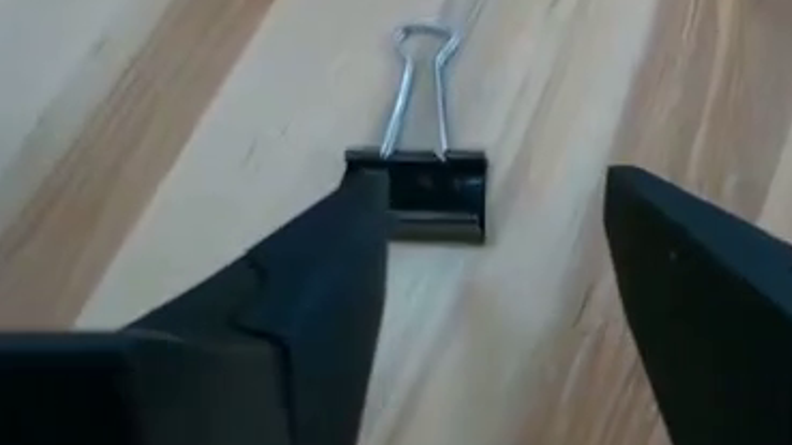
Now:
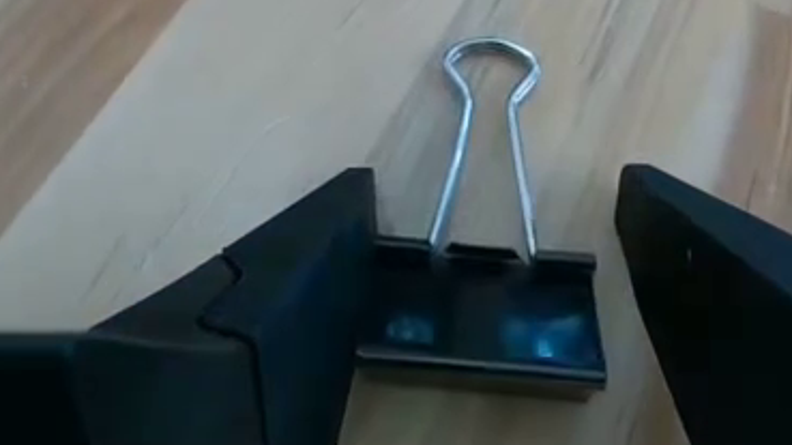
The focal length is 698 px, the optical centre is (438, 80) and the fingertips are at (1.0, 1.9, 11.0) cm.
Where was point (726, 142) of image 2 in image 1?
[647, 38]
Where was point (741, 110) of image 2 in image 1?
[658, 15]
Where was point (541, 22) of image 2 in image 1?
out of view
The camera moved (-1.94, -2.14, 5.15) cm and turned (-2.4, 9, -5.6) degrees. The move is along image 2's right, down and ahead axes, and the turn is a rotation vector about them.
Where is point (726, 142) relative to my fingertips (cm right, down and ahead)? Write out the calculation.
Match in image 1: (647, 38)
Lens distortion: small
Without the rotation = (647, 38) rotated by (2.4, -9, 5.6) degrees = (537, 25)
Parallax in x = 537 - 726 = -189 px
Pixels from centre = 537 - 438 = 99 px
Depth = (focal length * move right - pixels from centre * move ahead) / parallax = (698 * (-1.94) - 99 * 5.15) / (-189) = (-1354.12 - 509.85) / (-189) = -1863.97 / (-189) = 9.9 cm
Right of the camera = (x - centre x) * depth / focal length = (726 - 438) * 9.9 / 698 = 4.1 cm
Down from the camera = (y - centre y) * depth / focal length = (142 - 80) * 9.9 / 698 = 0.9 cm
From the fingertips = (right, down, depth) - fingertips = (4.1, 0.9, 9.9) - (1.0, 1.9, 11.0) = (3.1, -1.0, -1.1) cm
If I closed now, would that point be between the fingertips? maybe
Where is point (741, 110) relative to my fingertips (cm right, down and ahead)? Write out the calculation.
Match in image 1: (658, 15)
Lens distortion: small
Without the rotation = (658, 15) rotated by (2.4, -9, 5.6) degrees = (549, 4)
Parallax in x = 549 - 741 = -192 px
Pixels from centre = 549 - 438 = 111 px
Depth = (focal length * move right - pixels from centre * move ahead) / parallax = (698 * (-1.94) - 111 * 5.15) / (-192) = (-1354.12 - 571.65) / (-192) = -1925.77 / (-192) = 10.0 cm
Right of the camera = (x - centre x) * depth / focal length = (741 - 438) * 10.0 / 698 = 4.3 cm
Down from the camera = (y - centre y) * depth / focal length = (110 - 80) * 10.0 / 698 = 0.4 cm
From the fingertips = (right, down, depth) - fingertips = (4.3, 0.4, 10.0) - (1.0, 1.9, 11.0) = (3.3, -1.5, -1.0) cm
If I closed now, would that point be between the fingertips? maybe
